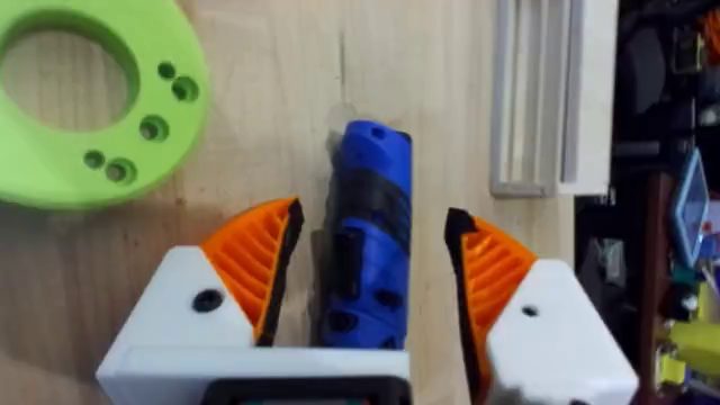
- Depth of the spot at pixel x=35, y=386 from the viewer?
- About 0.146 m from the camera.
- Give me the range from the camera to the spot at pixel x=122, y=185.
- 0.142 m.
- Compute the depth of the spot at pixel x=475, y=176 in camera coordinates.
- The spot at pixel x=475, y=176 sits about 0.320 m away.
- From the camera, how far is the spot at pixel x=199, y=207?
- 0.180 m or so.
- Tell me the distance between the camera and the spot at pixel x=46, y=147.
- Around 0.128 m.
- Could you tell me how far apart the spot at pixel x=46, y=147 and the spot at pixel x=475, y=176 really are?
- 0.267 m
